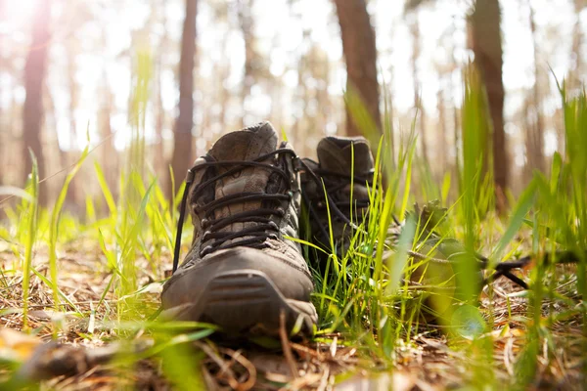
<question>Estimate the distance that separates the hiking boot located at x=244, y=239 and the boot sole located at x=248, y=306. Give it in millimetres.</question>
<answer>Somewhere around 97 millimetres.</answer>
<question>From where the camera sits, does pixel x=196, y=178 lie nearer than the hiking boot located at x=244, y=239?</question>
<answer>No.</answer>
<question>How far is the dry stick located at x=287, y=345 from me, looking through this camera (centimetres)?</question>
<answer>About 32.2 centimetres.</answer>
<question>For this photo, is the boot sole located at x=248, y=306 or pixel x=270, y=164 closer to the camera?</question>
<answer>The boot sole located at x=248, y=306, I think.</answer>
